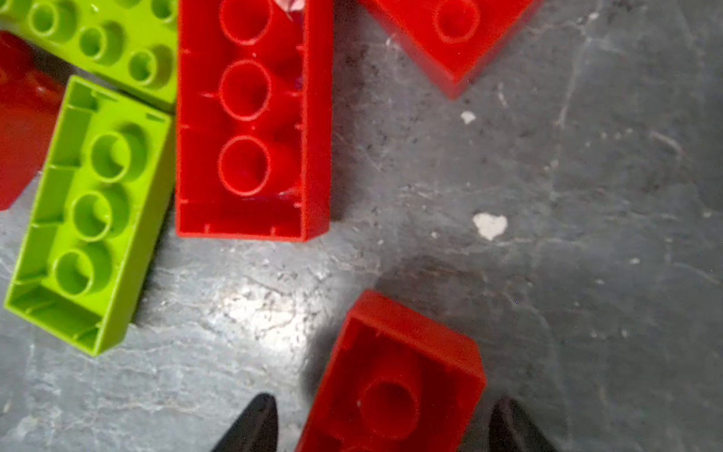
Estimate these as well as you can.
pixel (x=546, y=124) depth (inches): 3.7
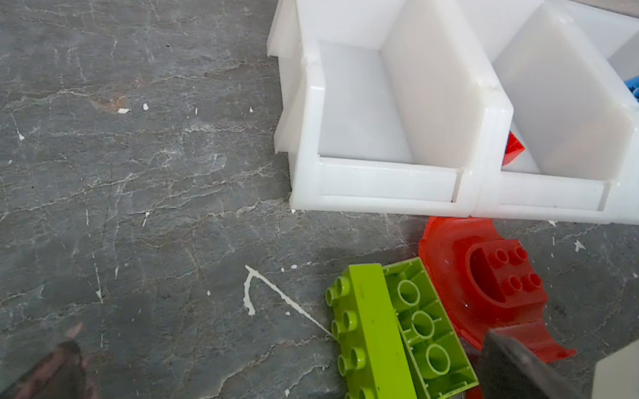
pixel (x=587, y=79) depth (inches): 12.4
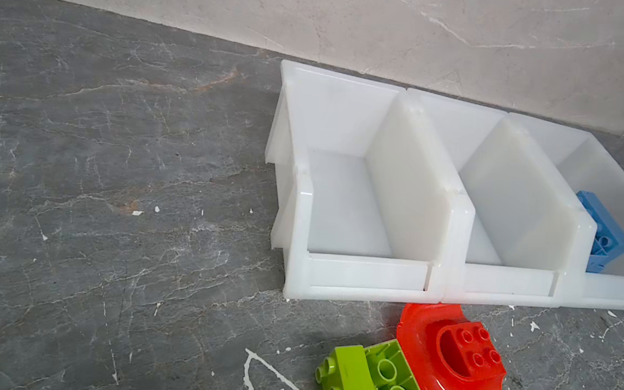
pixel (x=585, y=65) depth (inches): 24.6
